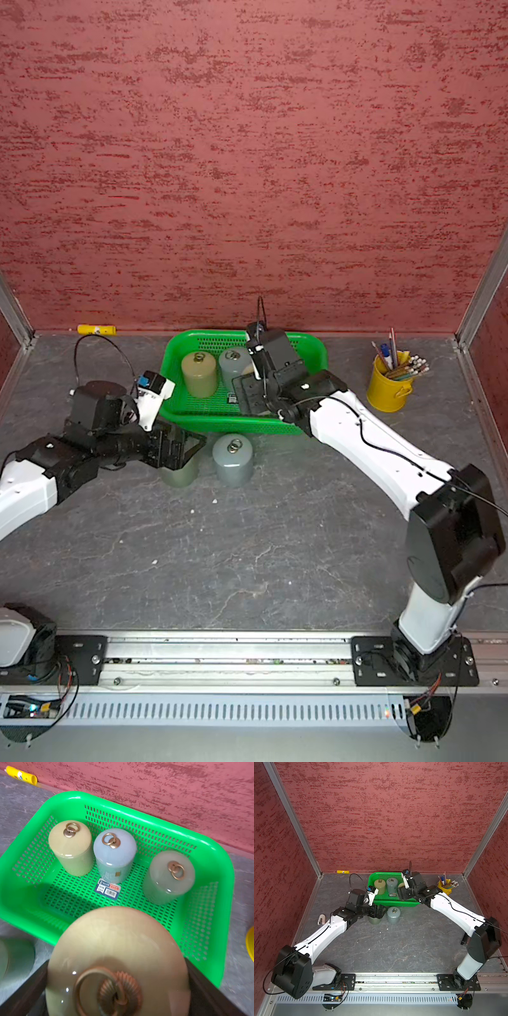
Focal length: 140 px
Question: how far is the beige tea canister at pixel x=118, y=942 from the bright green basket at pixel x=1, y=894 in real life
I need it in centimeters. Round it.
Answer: 24 cm

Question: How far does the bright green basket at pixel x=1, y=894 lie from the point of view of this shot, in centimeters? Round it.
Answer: 21 cm

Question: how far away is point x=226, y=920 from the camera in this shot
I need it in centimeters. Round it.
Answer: 23 cm

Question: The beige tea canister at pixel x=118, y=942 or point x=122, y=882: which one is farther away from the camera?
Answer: point x=122, y=882

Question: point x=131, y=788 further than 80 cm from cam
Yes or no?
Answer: no

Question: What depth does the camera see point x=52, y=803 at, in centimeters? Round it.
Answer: 27 cm

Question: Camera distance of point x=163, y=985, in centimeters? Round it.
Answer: 7 cm

